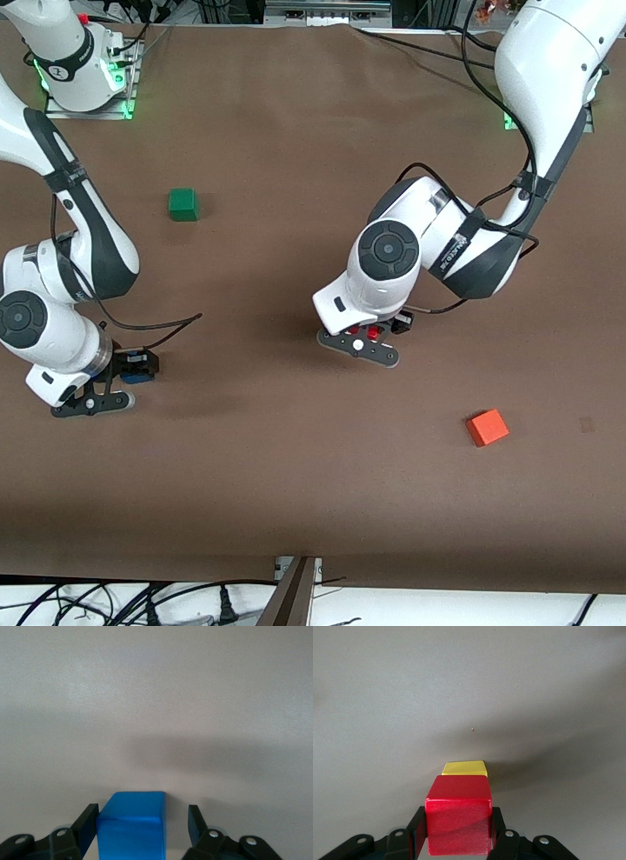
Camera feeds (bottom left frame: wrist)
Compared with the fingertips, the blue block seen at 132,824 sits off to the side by 8 millimetres left.
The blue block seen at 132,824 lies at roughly 135 millimetres from the camera.
